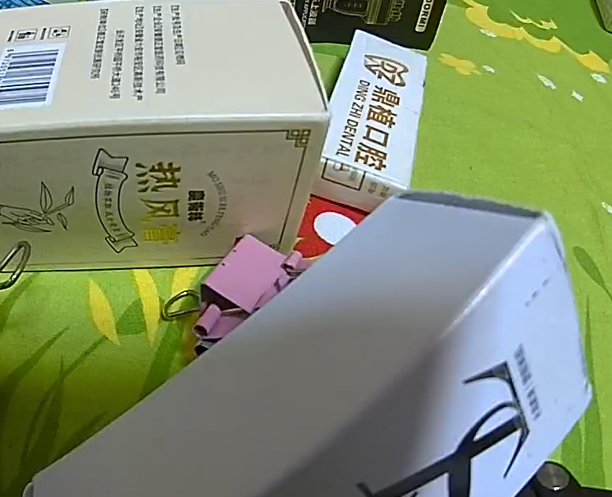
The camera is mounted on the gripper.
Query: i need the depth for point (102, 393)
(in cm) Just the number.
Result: 10.5
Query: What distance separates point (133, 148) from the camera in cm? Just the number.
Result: 9.1
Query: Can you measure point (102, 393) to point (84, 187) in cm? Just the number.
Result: 4.7
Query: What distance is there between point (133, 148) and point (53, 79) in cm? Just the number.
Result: 2.3
